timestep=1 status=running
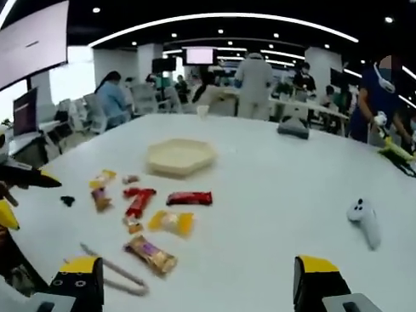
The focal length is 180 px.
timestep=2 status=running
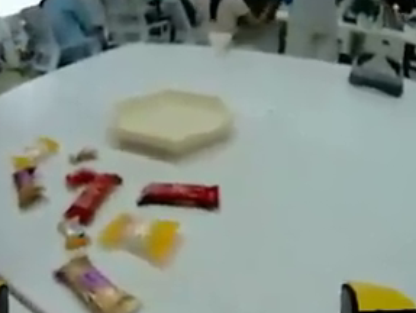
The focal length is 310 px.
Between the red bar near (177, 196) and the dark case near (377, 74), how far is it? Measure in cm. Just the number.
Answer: 70.3
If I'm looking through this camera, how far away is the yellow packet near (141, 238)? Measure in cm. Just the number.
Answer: 28.2
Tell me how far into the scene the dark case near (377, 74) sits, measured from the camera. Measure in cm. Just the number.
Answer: 74.5
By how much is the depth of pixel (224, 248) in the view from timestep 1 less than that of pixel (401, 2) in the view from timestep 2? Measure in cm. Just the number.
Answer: 267.7
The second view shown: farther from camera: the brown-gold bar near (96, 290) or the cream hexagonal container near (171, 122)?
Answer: cream hexagonal container
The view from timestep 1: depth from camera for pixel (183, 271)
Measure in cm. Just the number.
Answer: 21.4
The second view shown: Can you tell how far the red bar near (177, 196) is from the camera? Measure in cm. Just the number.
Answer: 35.0
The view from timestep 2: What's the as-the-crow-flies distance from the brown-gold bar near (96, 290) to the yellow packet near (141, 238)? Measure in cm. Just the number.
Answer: 7.2
